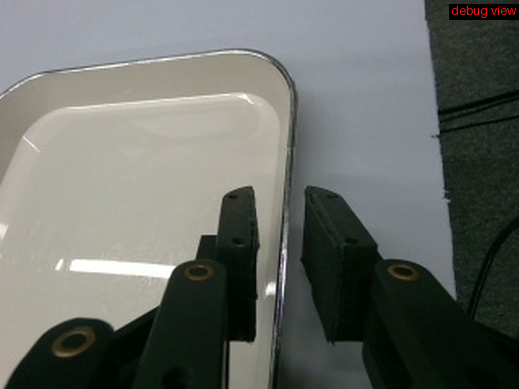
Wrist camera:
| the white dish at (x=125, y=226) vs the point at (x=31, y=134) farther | the point at (x=31, y=134) |
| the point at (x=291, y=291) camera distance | 4.4 in |
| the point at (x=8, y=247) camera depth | 5.8 in |
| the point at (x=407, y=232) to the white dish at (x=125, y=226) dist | 4.1 in |
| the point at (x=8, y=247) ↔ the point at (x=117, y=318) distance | 2.7 in |
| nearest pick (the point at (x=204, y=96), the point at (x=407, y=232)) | the point at (x=407, y=232) |
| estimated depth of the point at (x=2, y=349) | 5.0 in |
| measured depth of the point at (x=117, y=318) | 4.8 in |
